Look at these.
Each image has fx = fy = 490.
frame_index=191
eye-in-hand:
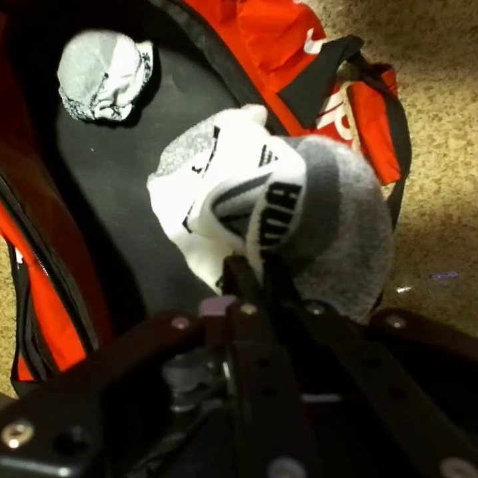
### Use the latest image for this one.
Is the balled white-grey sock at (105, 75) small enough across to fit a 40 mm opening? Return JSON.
{"value": false}

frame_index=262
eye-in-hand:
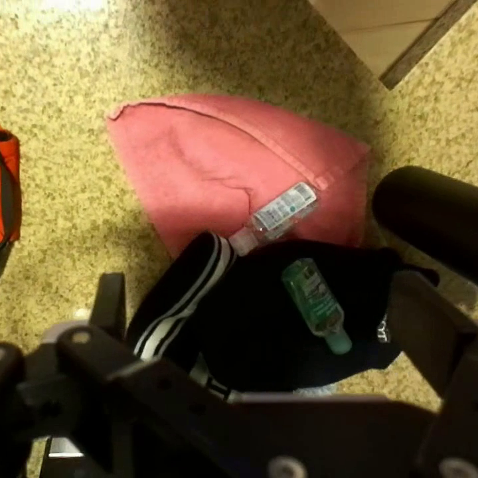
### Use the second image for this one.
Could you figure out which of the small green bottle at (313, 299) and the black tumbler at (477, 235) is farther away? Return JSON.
{"value": "small green bottle"}

